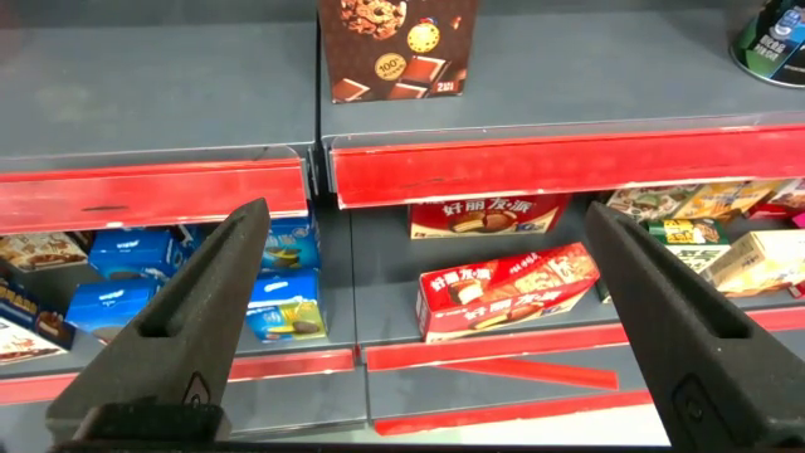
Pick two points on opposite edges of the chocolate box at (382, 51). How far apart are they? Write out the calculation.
Real size ≈ 10.2 cm
Opposite edges: (326, 51), (469, 51)
Size in the image = 469 - 326 = 143 px
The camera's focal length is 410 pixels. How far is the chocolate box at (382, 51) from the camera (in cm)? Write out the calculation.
Distance = focal length · real size / size in the image = 410 · 10.2 / 143 = 29.2 cm
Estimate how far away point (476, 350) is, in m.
0.640
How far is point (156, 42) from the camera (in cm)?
33.4
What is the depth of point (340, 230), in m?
0.735
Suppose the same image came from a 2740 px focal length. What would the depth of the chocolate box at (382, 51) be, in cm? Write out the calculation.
Distance = focal length · real size / size in the image = 2740 · 10.2 / 143 = 195.4 cm
